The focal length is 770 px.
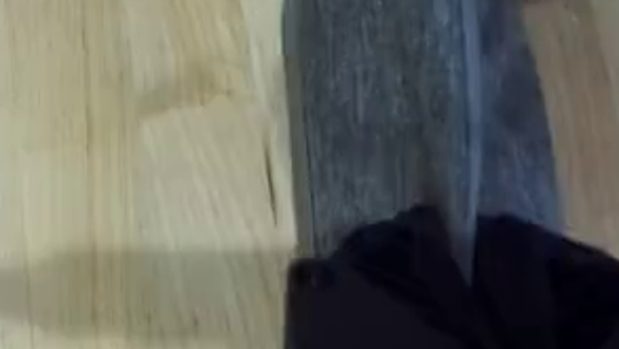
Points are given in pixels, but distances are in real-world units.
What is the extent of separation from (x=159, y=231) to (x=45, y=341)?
0.183 feet

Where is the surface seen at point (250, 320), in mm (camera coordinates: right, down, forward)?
(-21, 53, 276)

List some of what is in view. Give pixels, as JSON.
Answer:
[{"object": "bag", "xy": [413, 62]}]

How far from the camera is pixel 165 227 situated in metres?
0.28

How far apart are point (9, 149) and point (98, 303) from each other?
6.8cm

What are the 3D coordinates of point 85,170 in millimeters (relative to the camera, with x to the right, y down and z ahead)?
(-84, -2, 284)

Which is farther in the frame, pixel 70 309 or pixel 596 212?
pixel 596 212

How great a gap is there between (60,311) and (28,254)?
0.079 ft

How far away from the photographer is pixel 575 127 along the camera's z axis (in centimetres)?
30.0

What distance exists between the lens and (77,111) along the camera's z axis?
0.29 m

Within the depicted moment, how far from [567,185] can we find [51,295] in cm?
19.5

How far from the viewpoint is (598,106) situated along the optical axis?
0.993ft

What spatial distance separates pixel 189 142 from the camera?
289 mm

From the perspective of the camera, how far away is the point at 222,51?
0.977ft

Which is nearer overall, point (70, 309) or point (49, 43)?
point (70, 309)

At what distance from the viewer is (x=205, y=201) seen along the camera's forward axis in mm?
285

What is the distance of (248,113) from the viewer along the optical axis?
0.29 m
